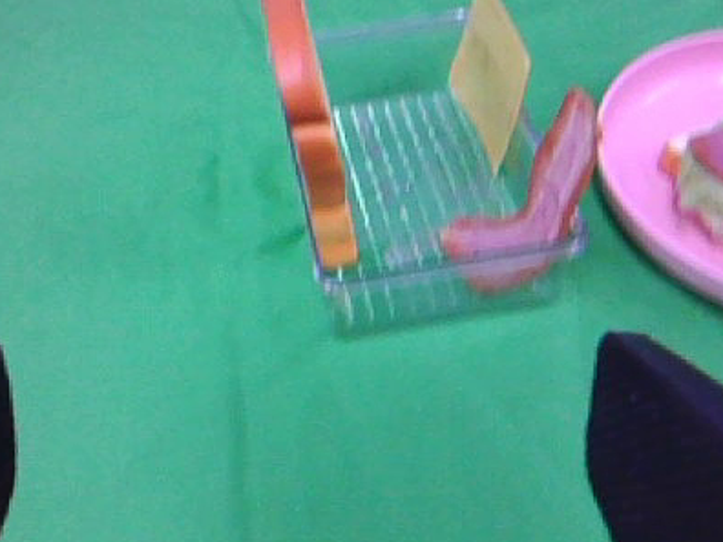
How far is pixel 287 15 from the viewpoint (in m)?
0.43

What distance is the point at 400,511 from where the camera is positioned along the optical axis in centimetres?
41.6

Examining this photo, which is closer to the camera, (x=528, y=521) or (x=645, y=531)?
(x=645, y=531)

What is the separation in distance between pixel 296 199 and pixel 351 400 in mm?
138

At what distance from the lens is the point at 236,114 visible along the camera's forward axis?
586 mm

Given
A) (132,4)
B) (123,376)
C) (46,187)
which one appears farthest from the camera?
(132,4)

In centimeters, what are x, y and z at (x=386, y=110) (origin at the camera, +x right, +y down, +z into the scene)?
(1.7, -10.5, 58.6)

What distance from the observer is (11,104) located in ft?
1.95

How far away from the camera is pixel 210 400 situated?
450 millimetres

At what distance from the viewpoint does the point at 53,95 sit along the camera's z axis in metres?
0.60

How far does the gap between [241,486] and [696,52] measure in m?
0.38

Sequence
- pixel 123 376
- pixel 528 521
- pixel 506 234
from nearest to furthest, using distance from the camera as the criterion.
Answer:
pixel 528 521, pixel 123 376, pixel 506 234

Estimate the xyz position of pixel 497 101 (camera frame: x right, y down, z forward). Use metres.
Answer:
(0.080, -0.099, 0.527)

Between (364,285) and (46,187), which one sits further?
(46,187)

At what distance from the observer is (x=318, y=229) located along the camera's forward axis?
47.1cm

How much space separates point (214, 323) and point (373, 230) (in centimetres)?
10.7

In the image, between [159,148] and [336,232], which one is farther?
[159,148]

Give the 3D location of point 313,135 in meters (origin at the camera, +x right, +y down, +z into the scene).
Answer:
(-0.023, -0.064, 0.425)

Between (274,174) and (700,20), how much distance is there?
0.33 m

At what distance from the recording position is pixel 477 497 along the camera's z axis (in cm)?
42.1

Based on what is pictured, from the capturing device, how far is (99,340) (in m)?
0.47

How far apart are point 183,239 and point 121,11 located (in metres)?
0.24

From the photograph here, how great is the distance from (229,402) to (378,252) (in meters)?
0.12
